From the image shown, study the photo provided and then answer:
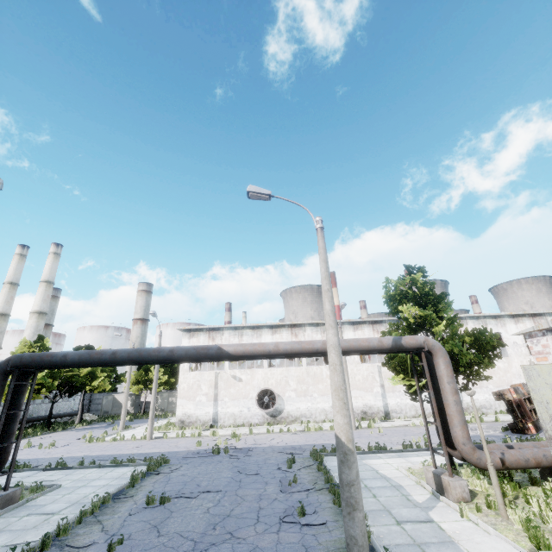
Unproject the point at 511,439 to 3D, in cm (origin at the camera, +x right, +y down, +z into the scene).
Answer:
(1456, 1009, 1703)

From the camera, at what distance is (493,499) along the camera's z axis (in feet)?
29.5

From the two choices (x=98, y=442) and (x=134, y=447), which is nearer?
(x=134, y=447)

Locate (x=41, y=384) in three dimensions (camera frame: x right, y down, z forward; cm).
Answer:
(-2520, 1165, 2970)

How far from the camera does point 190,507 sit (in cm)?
948

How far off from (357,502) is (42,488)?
1301 centimetres

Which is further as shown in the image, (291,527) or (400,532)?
(291,527)

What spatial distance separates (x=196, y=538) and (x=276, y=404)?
2038cm

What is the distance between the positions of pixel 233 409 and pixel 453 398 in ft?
73.1

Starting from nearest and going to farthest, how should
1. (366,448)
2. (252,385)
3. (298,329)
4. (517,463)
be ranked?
1. (517,463)
2. (366,448)
3. (252,385)
4. (298,329)

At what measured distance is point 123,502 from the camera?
10.2 m

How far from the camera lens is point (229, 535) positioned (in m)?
7.61

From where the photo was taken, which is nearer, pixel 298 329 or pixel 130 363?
pixel 130 363

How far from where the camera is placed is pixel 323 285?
8.39m

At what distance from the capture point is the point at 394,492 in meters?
9.97

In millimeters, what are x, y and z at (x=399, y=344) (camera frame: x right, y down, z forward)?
(4831, 2677, 10773)

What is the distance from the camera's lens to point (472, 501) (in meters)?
8.94

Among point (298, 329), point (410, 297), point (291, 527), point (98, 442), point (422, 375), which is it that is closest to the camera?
point (291, 527)

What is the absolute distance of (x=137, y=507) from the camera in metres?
9.52

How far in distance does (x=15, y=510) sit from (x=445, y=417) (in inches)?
643

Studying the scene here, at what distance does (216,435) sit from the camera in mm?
23031

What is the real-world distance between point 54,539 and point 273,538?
625 centimetres

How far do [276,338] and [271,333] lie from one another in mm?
796
